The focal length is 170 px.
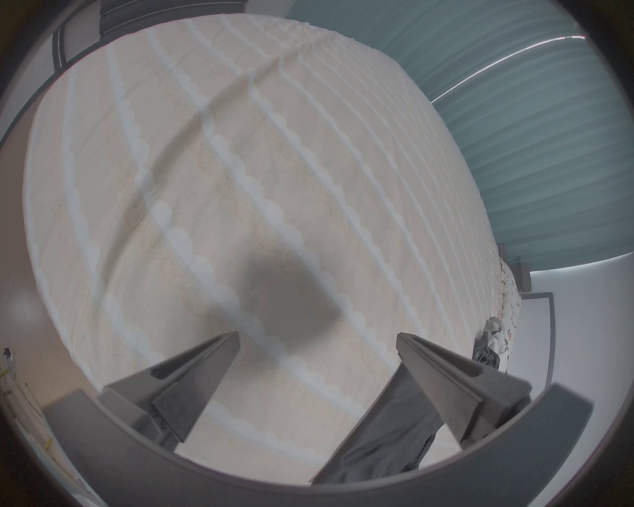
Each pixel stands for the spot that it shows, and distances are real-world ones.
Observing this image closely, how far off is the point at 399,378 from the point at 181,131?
382 mm

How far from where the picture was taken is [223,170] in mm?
133

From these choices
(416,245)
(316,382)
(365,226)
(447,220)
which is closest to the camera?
(316,382)

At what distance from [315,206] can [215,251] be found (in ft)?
0.34

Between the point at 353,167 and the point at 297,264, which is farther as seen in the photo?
the point at 353,167

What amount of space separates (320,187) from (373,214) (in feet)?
0.27

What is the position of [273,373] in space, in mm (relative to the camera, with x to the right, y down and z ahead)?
(-37, 104, 128)

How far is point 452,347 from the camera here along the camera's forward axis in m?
0.30

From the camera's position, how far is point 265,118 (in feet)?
0.52

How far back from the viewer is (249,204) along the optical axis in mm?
142

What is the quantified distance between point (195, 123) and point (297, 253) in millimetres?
165

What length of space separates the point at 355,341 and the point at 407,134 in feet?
1.47

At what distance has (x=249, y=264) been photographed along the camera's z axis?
5.33 inches

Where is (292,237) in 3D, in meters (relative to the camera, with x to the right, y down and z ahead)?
(-0.022, -0.015, 0.156)

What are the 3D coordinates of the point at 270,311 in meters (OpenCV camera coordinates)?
(-0.038, 0.048, 0.137)

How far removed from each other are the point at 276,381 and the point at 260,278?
0.09m

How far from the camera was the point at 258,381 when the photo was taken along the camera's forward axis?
0.12 meters

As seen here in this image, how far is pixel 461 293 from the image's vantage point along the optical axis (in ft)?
1.14

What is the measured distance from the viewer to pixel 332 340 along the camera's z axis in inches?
6.32

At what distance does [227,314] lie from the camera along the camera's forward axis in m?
0.12

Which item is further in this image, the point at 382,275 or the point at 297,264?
the point at 382,275

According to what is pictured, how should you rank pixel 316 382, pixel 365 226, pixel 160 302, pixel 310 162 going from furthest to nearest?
pixel 365 226 → pixel 310 162 → pixel 316 382 → pixel 160 302

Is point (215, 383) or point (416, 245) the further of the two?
point (416, 245)
